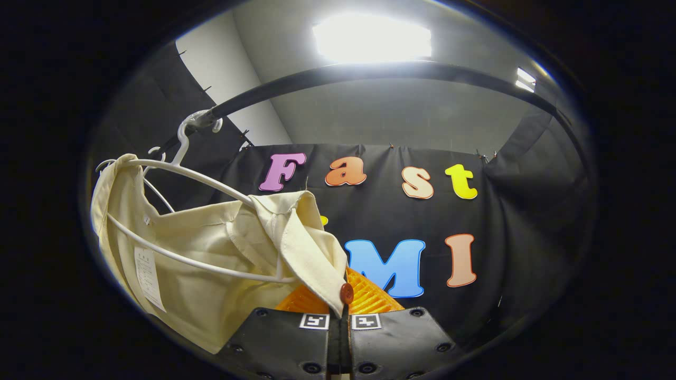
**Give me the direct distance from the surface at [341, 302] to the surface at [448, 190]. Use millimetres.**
883 mm

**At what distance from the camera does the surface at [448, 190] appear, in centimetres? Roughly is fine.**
75 cm

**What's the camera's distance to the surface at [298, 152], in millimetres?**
1019 mm

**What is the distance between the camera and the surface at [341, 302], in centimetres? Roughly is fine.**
8 cm

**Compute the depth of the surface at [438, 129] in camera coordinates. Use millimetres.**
1659 mm

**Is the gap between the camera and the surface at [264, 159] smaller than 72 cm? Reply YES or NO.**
NO

